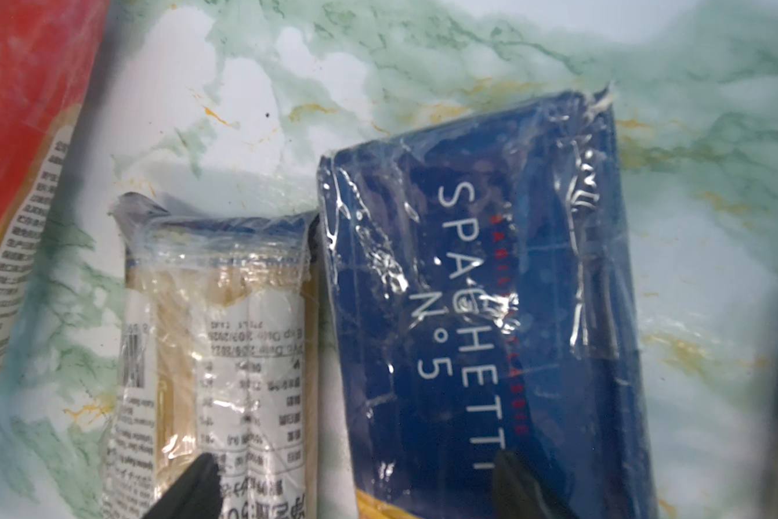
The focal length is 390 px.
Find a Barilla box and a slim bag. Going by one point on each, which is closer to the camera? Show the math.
Barilla box: at (491, 274), depth ≈ 9.2 cm
Slim bag: at (213, 364), depth ≈ 12.1 cm
Comparison: 9.2 < 12.1
Answer: Barilla box
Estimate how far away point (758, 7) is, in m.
0.102
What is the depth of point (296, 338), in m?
0.121
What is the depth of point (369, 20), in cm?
13.1
